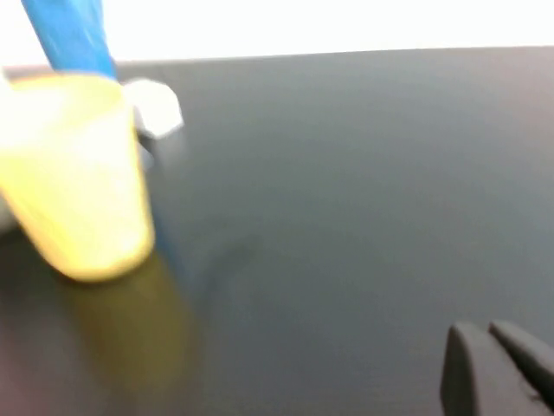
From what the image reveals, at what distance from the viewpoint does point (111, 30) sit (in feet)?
1.76

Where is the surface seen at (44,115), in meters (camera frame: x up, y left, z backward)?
(0.055, 0.126, -0.295)

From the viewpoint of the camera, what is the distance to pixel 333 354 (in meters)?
0.23

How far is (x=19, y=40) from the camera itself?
21.66 inches

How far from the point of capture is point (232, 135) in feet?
1.30

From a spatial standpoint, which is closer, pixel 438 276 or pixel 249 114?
pixel 438 276

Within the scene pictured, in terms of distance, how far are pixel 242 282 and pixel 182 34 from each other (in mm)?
353

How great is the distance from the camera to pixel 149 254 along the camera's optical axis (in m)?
0.29

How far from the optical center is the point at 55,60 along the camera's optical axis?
0.33 m

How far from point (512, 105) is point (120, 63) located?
14.80 inches

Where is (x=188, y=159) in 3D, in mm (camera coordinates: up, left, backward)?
(40, 59, -374)

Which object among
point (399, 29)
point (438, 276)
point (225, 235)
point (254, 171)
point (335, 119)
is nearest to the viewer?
point (438, 276)

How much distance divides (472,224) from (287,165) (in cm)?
12.6

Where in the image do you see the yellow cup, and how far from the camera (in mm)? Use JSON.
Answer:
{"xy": [74, 172], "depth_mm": 240}

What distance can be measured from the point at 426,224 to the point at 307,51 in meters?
0.30

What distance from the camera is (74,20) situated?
316mm

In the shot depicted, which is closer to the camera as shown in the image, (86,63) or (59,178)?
(59,178)

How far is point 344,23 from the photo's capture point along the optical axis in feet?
1.71
